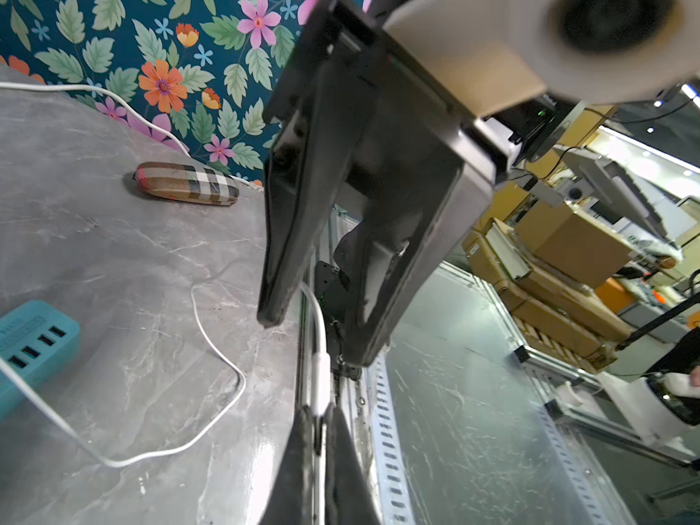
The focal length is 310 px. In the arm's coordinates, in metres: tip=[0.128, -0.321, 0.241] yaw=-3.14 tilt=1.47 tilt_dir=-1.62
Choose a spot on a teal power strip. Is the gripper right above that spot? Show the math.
Teal power strip: at (35, 330)
Going straight down, the gripper lands at: (325, 423)
Gap right in the image ≈ -0.168 m
Gap up in the image ≈ 0.128 m
Image right, in the arm's axes = (cos(yaw), sin(yaw)) = (cos(-3.14), sin(-3.14)) = (-1.000, -0.002)
Image up, in the arm's axes = (-sin(yaw), cos(yaw)) = (0.002, -1.000)
Move = gap right * image right + gap up * image up = -0.168 * (-1.000, -0.002) + 0.128 * (0.002, -1.000) = (0.168, -0.128) m
Goal = tip + move = (0.128, -0.321) + (0.168, -0.128) = (0.296, -0.449) m
Length of the move = sqrt(0.168^2 + (-0.128)^2) = 0.211 m
Lined up (within 0.02 m)? 0.211 >= 0.02, so no
